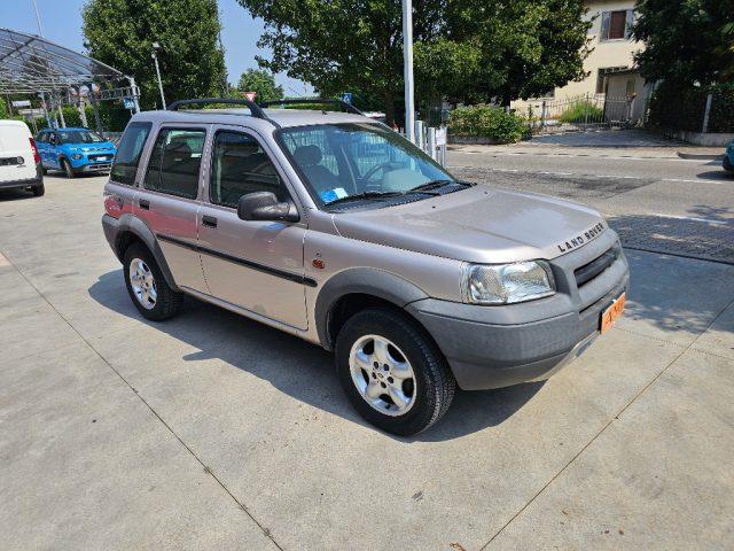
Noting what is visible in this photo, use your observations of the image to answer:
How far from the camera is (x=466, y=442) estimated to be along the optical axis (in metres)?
2.97

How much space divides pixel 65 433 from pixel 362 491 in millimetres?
1920

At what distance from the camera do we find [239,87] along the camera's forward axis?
220ft

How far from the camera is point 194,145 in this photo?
13.1 ft

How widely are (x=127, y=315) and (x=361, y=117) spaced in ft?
9.69

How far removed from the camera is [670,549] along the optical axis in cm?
222

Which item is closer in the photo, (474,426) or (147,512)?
(147,512)

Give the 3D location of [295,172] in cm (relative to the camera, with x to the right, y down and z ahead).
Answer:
(-44, -63, 330)

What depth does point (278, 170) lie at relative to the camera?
3352 millimetres

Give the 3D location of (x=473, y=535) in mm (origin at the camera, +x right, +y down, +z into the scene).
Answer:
(464, 1135, 2354)

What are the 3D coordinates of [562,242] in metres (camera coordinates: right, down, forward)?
(1.02, -0.17, 2.82)

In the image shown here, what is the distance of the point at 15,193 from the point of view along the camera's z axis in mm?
14781

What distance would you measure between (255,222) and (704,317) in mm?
3618

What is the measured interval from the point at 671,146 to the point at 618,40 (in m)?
16.6

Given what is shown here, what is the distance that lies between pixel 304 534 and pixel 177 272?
2563mm

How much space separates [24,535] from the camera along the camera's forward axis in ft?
8.21

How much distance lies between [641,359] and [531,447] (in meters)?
1.37

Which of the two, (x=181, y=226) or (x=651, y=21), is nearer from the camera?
(x=181, y=226)

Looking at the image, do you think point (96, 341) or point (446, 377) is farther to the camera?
point (96, 341)

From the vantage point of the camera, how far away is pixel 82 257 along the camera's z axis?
7.51m

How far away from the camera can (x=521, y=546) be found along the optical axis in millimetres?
2279

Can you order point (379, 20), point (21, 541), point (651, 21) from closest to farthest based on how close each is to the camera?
1. point (21, 541)
2. point (379, 20)
3. point (651, 21)

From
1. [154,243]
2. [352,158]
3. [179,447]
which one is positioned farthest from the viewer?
[154,243]
